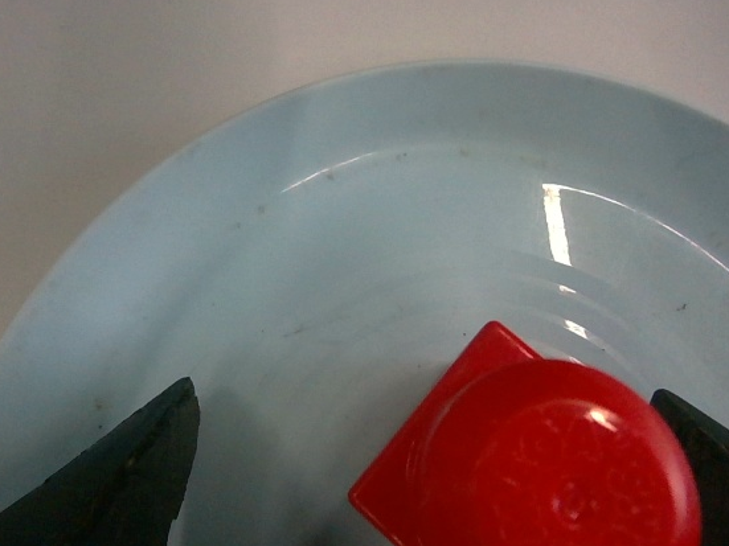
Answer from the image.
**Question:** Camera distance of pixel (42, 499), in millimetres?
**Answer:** Somewhere near 68 millimetres.

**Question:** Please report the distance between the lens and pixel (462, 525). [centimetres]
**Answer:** Its depth is about 6.2 centimetres.

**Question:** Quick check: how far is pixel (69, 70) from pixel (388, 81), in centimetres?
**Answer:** roughly 8.6 centimetres

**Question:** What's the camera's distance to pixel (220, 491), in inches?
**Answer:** Pixel (220, 491) sits about 4.0 inches away.

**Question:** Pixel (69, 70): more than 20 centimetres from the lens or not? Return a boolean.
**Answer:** False

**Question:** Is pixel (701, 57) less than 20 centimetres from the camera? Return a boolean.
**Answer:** True

